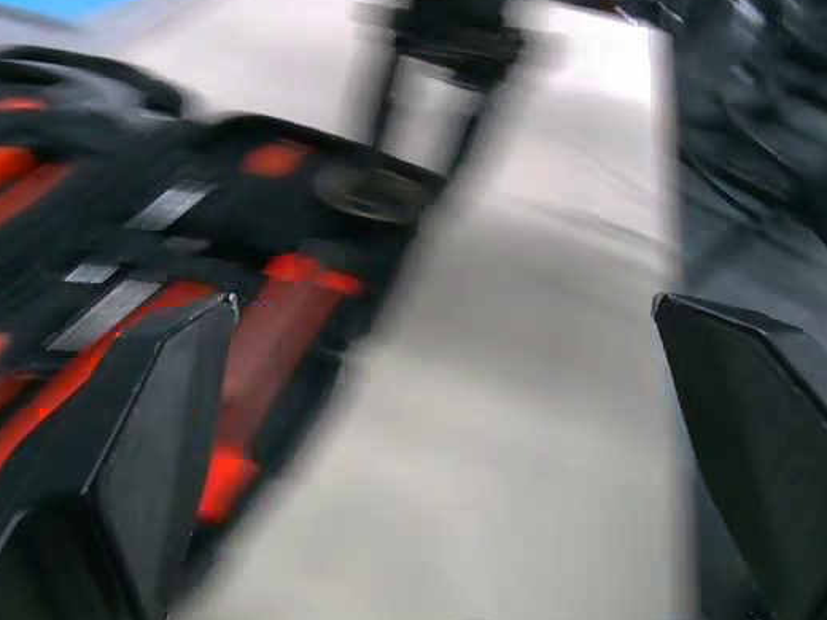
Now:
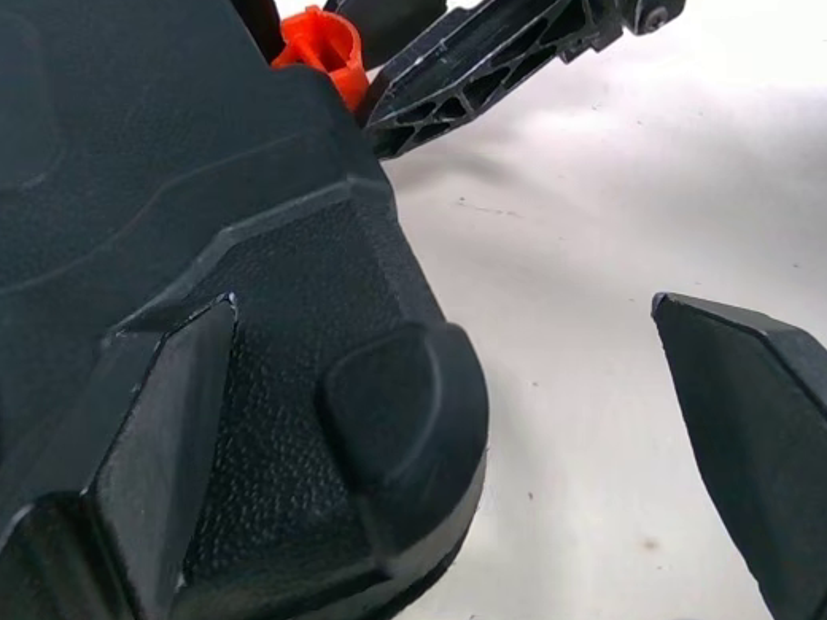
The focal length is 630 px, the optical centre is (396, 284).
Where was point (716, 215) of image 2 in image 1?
[429, 330]
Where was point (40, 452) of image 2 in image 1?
on the gripper
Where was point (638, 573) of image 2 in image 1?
[308, 571]
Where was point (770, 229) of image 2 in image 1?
[468, 341]
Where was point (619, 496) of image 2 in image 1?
[306, 519]
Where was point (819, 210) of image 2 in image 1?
[508, 329]
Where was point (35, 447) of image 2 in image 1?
on the gripper
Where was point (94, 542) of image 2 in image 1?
on the gripper
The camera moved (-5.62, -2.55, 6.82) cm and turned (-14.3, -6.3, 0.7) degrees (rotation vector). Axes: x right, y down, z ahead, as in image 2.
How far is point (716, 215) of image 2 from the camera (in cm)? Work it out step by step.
Same point in image 1: (429, 330)
Lens distortion: small
Corrected for the turn = (429, 330) rotated by (14.3, 6.3, -0.7) degrees = (500, 170)
Disparity in x = 500 - 716 = -216 px
Pixels from centre = 500 - 396 = 104 px
Depth = (focal length * move right - pixels from centre * move ahead) / disparity = (630 * (-5.62) - 104 * 6.82) / (-216) = (-3540.6 - 709.28) / (-216) = -4249.88 / (-216) = 19.7 cm
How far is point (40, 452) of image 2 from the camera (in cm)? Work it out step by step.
Same point in image 1: it moves with the camera, so can't triangulate
Estimated depth: about 6.3 cm
